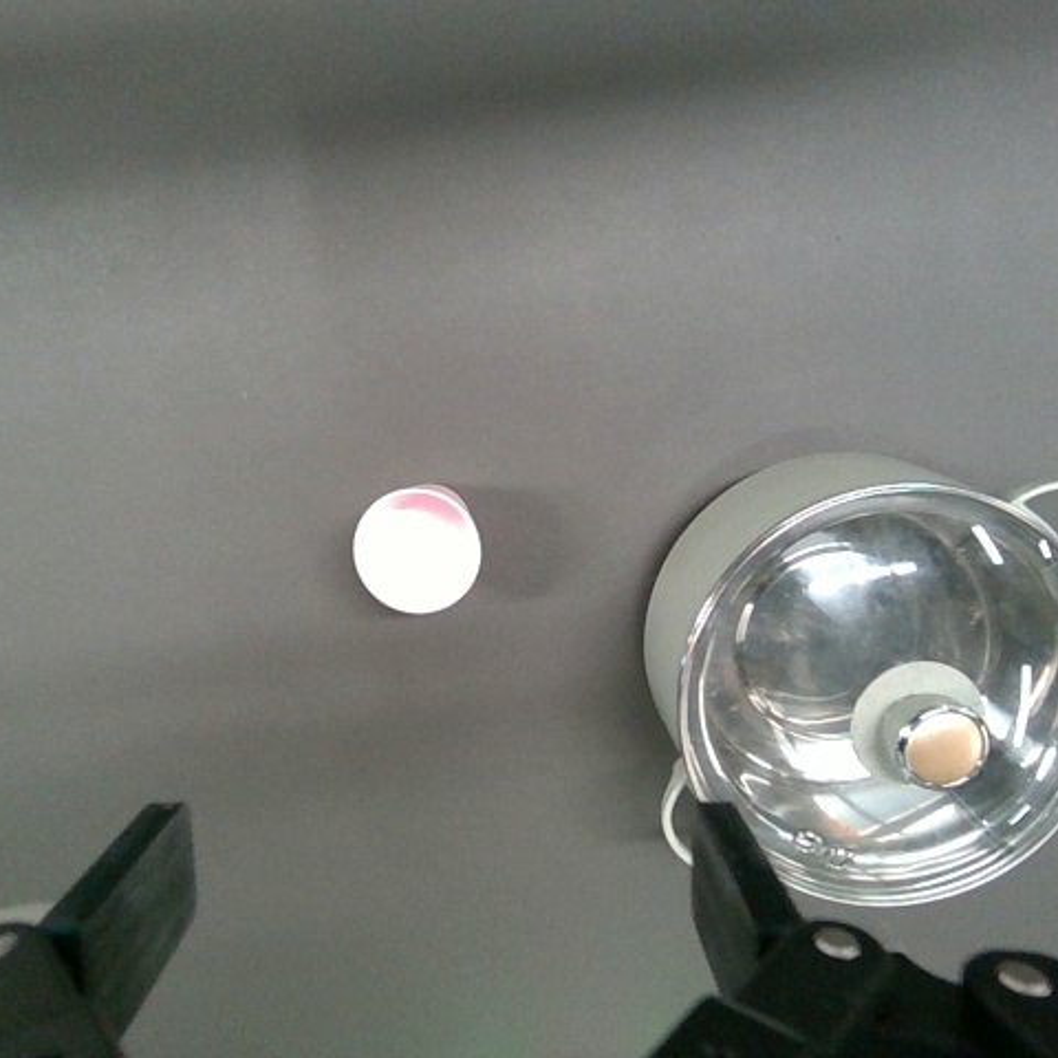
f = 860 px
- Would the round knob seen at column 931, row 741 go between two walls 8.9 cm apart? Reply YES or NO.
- YES.
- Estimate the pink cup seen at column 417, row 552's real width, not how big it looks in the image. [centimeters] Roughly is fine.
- Somewhere near 8 cm.
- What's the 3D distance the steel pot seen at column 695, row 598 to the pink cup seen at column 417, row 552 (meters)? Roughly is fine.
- roughly 0.16 m
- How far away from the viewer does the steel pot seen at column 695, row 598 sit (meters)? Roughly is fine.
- 0.49 m, roughly.
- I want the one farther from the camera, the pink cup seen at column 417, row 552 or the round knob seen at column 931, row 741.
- I think the pink cup.
